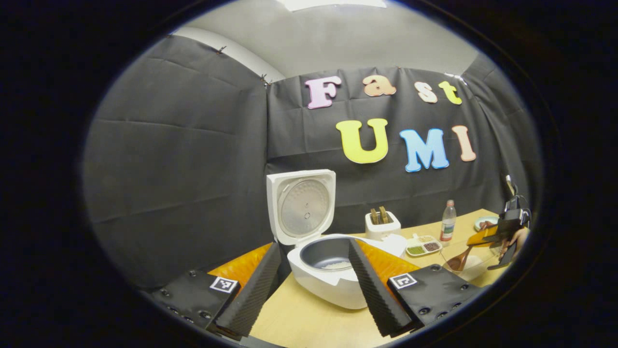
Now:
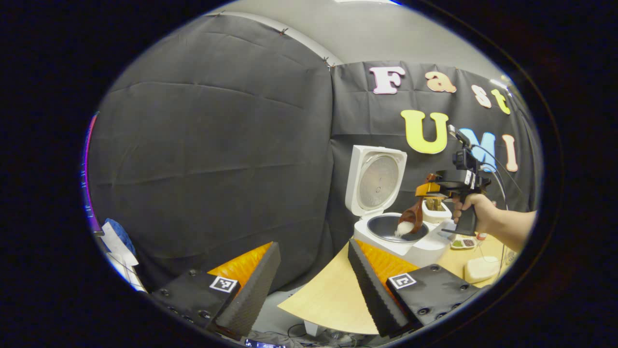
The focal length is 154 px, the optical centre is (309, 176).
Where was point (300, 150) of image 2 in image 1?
[233, 178]
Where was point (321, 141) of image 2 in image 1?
[257, 167]
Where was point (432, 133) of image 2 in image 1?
[371, 141]
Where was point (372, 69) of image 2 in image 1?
[307, 83]
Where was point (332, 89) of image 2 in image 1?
[267, 109]
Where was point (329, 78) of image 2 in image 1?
[264, 97]
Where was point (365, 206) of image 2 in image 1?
[295, 234]
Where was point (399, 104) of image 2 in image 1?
[334, 116]
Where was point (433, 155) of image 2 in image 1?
[375, 163]
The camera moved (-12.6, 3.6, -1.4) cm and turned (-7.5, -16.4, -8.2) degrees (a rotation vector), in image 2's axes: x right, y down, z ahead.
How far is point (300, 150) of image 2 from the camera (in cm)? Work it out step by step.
Match in image 1: (233, 178)
Lens distortion: too large to triangulate
Depth by eye ≈ 92.5 cm
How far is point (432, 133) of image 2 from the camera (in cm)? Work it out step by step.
Match in image 1: (371, 141)
Lens distortion: too large to triangulate
Depth by eye ≈ 76.2 cm
